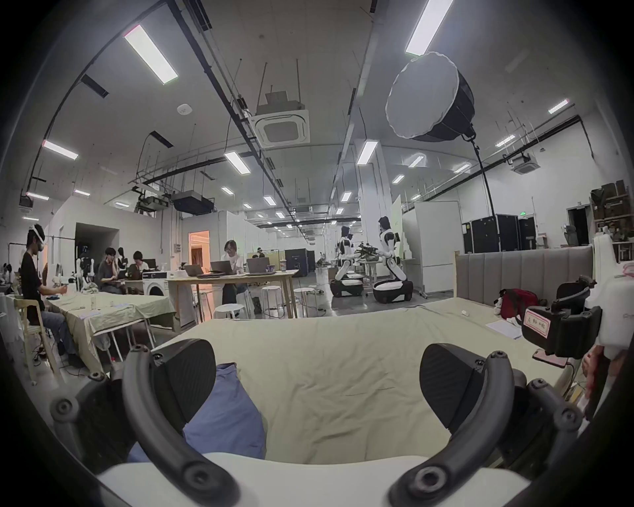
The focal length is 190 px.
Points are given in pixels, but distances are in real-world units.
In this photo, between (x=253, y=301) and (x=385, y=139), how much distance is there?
6828 millimetres

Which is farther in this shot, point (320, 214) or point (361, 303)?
point (320, 214)

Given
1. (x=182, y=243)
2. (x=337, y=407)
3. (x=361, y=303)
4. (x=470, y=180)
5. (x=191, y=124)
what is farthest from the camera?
(x=182, y=243)

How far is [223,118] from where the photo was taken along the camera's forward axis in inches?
158.83

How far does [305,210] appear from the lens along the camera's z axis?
9.19m

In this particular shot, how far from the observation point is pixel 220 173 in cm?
707.5

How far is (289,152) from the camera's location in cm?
661.9

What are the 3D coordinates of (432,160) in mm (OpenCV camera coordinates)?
(5053, -4090, 6597)

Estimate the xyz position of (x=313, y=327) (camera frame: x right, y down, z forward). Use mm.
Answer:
(-25, 441, 1074)

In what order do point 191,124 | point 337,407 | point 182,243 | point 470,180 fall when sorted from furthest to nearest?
point 182,243, point 470,180, point 191,124, point 337,407

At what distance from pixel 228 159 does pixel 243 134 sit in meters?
0.86

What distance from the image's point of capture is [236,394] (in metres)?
0.44

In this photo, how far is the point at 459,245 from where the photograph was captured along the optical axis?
298.1 cm

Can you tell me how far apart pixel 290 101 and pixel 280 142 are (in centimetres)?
91.8

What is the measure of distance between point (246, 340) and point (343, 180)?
803.7cm

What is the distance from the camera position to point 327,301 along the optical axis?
3773mm

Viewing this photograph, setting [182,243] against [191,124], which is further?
[182,243]

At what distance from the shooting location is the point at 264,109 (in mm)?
2524

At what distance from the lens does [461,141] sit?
5031 mm

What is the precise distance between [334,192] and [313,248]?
2.90 metres

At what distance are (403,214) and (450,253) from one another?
1354mm

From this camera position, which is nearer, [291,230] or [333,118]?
[333,118]

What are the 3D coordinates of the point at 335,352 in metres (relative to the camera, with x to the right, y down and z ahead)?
(0.078, 0.423, 0.739)
